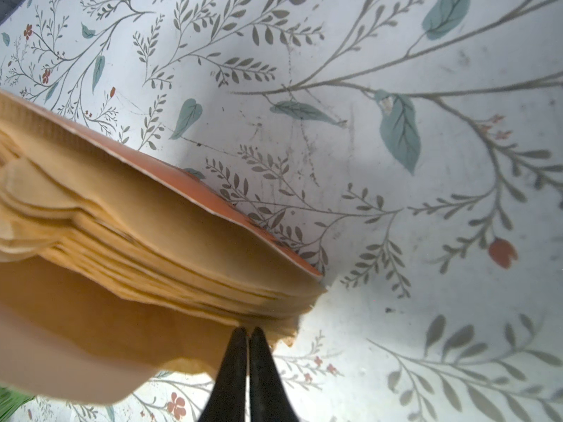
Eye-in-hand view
**Question:** please estimate depth for point x=174, y=161
(in cm) Format: JSON
**Answer:** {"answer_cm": 16.0}

**Question:** please estimate depth for point x=479, y=292
(in cm) Format: JSON
**Answer:** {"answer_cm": 10.9}

**Question:** please estimate depth for point x=57, y=52
(in cm) Format: JSON
**Answer:** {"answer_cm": 21.2}

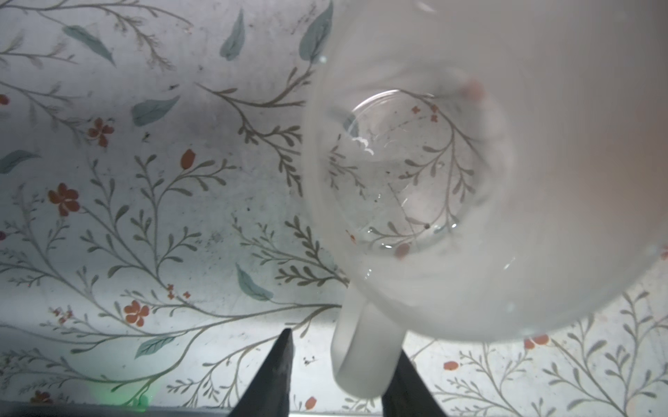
**Question:** please estimate depth for point x=298, y=272
(in cm) Format: JSON
**Answer:** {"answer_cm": 13.8}

**Question:** please estimate depth for point x=126, y=153
(in cm) Format: JSON
**Answer:** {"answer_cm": 13.8}

**Question:** please estimate depth for point x=279, y=371
(in cm) Format: JSON
**Answer:** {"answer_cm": 7.2}

